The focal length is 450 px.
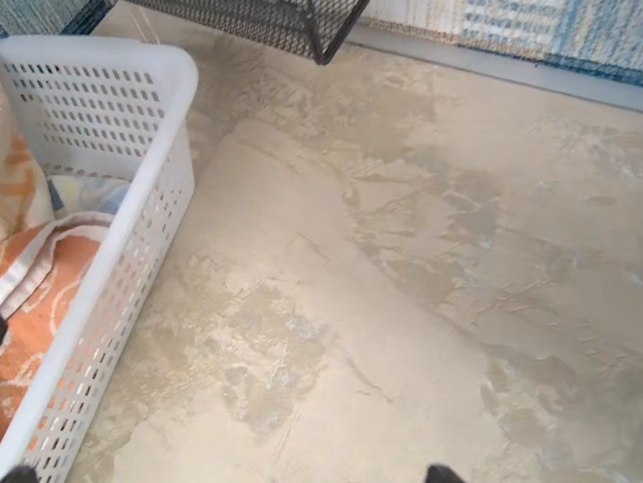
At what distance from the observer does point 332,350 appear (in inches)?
11.78

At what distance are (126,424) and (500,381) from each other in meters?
0.236

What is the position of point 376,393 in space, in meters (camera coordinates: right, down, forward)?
(0.030, 0.086, 0.285)

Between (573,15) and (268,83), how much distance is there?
0.758 ft

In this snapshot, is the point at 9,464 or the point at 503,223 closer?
the point at 9,464

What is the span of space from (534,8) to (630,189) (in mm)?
145

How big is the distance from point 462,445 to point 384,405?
44 millimetres

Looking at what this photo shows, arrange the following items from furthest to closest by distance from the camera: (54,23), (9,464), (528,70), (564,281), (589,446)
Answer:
(54,23) > (528,70) > (564,281) > (589,446) > (9,464)

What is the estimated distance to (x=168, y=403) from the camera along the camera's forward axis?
0.965ft

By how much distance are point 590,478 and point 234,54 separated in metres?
0.401

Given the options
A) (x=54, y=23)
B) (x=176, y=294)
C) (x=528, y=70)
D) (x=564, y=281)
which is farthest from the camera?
(x=54, y=23)

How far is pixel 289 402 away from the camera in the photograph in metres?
0.288

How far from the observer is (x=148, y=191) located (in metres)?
0.249

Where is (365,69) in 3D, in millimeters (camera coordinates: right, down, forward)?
(33, -138, 403)

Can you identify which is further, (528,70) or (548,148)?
(528,70)

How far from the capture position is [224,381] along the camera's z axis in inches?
11.71

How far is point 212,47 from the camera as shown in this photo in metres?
0.449

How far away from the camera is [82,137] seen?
37.7 centimetres

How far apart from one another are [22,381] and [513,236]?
34.6cm

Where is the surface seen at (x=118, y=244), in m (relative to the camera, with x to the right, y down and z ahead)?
(-0.113, 0.002, 0.233)

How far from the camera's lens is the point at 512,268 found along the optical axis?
31.1 cm

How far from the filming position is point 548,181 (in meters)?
0.334

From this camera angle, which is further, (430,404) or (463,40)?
(463,40)
